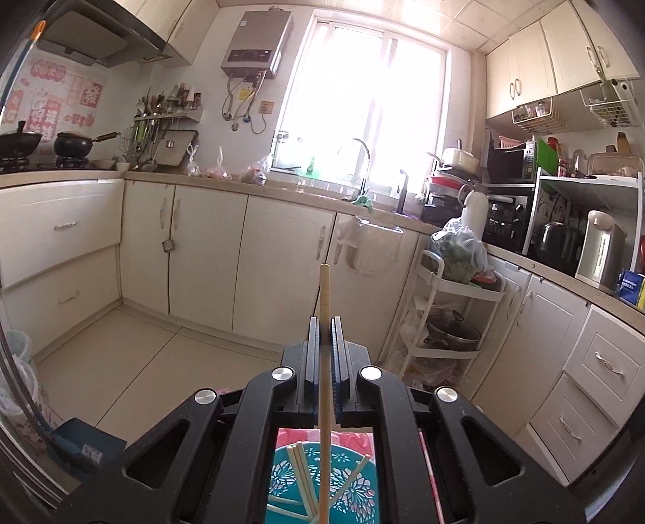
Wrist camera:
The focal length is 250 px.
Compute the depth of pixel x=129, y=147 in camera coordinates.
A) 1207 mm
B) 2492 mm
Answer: A
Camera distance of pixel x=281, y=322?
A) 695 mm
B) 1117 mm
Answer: B
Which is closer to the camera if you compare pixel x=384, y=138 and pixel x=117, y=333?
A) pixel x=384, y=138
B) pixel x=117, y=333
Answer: B
